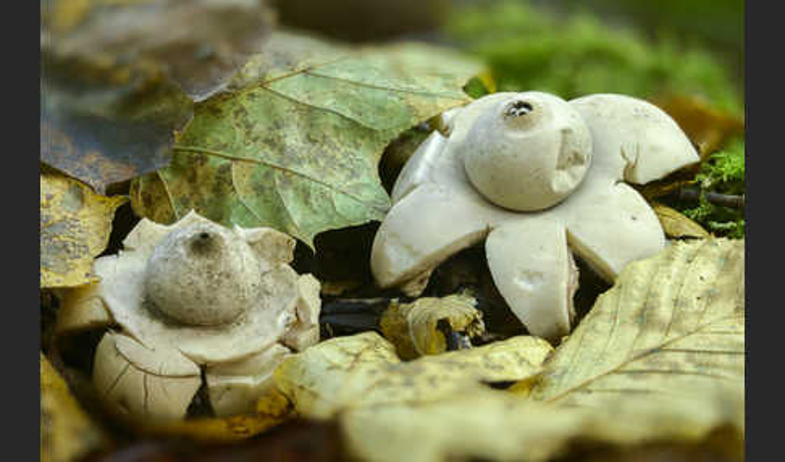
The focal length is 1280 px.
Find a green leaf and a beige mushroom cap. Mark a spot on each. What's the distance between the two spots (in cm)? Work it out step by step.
Green leaf: at (302, 136), depth ~ 29.0 cm
Beige mushroom cap: at (540, 233), depth ~ 27.3 cm
Difference in the image plane ~ 5.6 cm
Depth difference = 29.0 - 27.3 = 1.7 cm
Distance = sqrt(difference in the image plane**2 + depth difference**2) = sqrt(5.6**2 + 1.7**2) = 5.9 cm
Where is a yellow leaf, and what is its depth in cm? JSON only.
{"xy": [398, 378], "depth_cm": 22.0}
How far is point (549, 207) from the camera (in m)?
0.280
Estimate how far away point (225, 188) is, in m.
0.284
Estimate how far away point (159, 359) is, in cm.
24.7
